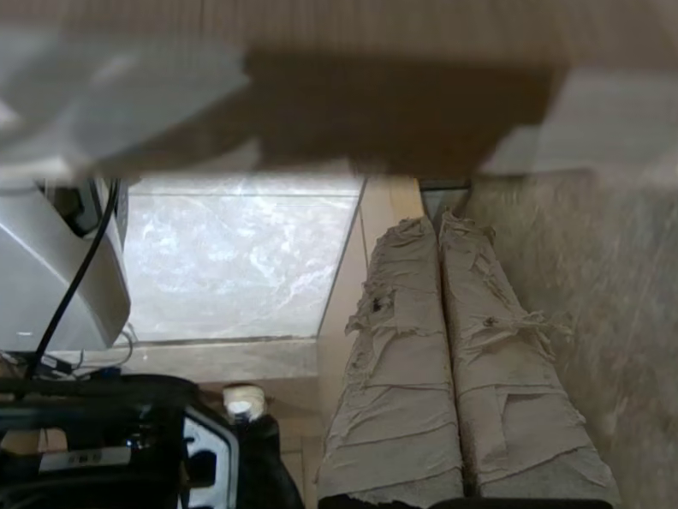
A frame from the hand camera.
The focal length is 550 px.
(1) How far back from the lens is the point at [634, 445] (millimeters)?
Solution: 423 mm
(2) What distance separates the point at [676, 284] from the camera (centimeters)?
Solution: 38.5 cm
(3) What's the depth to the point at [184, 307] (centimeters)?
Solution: 106.2 cm
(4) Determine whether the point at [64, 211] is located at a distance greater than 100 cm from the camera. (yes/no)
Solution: no
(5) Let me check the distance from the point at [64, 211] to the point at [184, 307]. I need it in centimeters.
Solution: 58.2 cm
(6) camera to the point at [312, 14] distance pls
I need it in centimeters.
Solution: 9.5 cm
